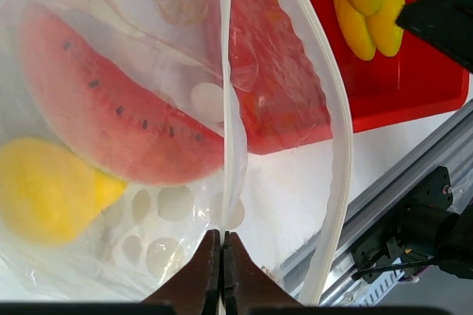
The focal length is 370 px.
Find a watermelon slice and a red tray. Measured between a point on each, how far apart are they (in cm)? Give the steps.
Watermelon slice: pixel (116, 124), depth: about 29.8 cm
Red tray: pixel (419, 83), depth: about 42.7 cm
Difference across the image: about 32.3 cm
Depth difference = 42.7 - 29.8 = 12.9 cm
Distance = sqrt(difference across the image^2 + depth difference^2) = sqrt(32.3^2 + 12.9^2) = 34.8 cm
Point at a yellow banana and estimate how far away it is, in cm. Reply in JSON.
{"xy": [352, 24], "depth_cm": 36.0}
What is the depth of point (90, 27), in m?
0.284
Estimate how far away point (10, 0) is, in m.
0.253
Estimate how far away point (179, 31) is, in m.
0.317
